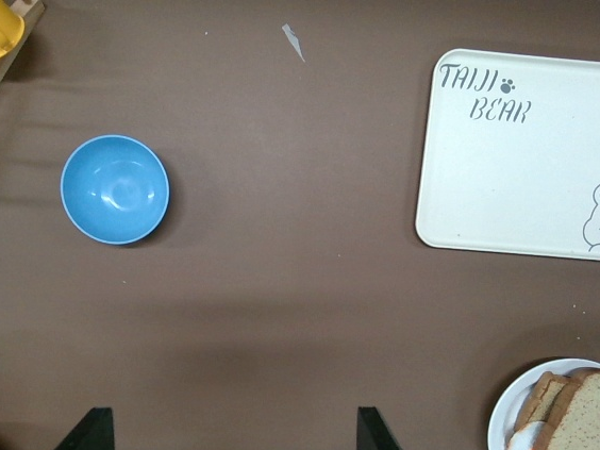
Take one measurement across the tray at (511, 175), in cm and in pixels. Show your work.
True size ≈ 26.6 cm
Edges: (506, 252), (522, 55)
Size in pixels = √((522 - 506)² + (252 - 55)²) = 198 px
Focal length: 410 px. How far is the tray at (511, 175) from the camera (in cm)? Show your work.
Depth = focal length × true size / size in pixels = 410 × 26.6 / 198 = 55.1 cm
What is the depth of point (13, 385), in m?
0.588
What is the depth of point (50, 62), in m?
0.541
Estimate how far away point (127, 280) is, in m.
0.573
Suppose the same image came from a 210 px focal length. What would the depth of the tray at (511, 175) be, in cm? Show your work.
Depth = focal length × true size / size in pixels = 210 × 26.6 / 198 = 28.2 cm
